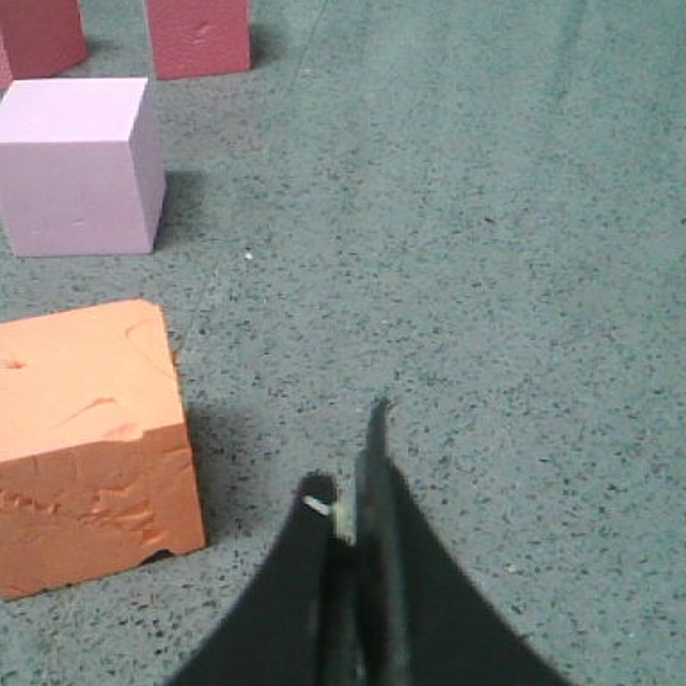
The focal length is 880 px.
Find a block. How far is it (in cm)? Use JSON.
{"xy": [66, 145], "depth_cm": 36.9}
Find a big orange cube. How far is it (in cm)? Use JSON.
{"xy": [70, 471], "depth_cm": 24.3}
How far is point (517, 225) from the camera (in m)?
0.42
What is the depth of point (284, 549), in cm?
9.2
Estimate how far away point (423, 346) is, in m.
0.35
